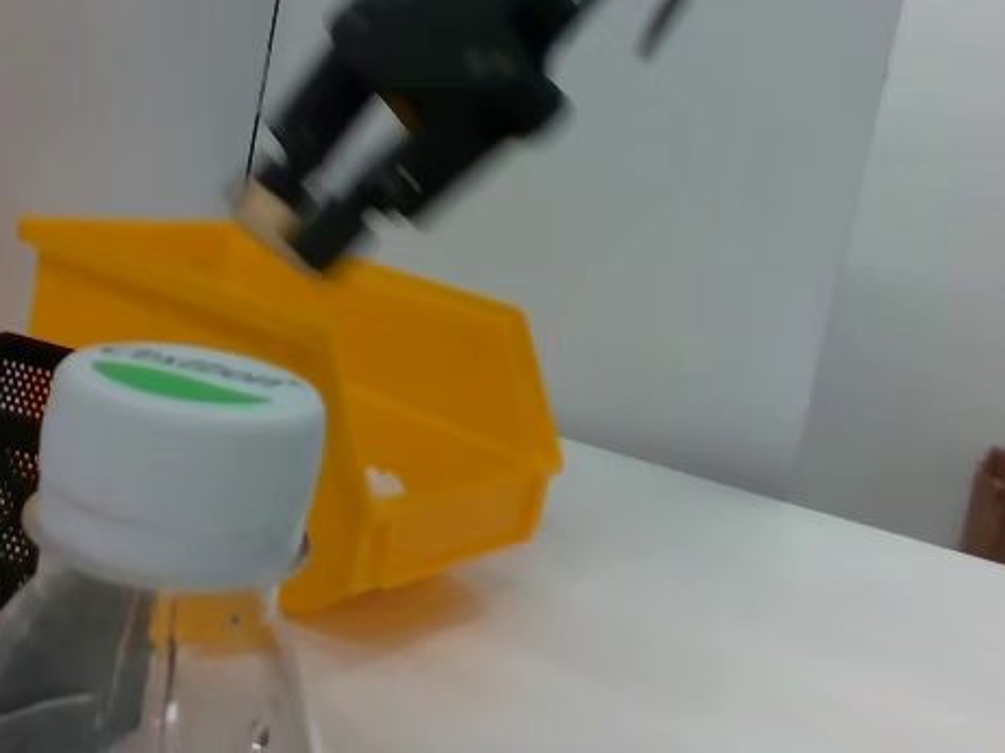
What's the camera's distance to the cap at (181, 453)? Measure in cm. Just the number.

12.9

How wide should I open the fingers to get around the cap at (181, 453)? Measure in cm. Just the number.

2.9

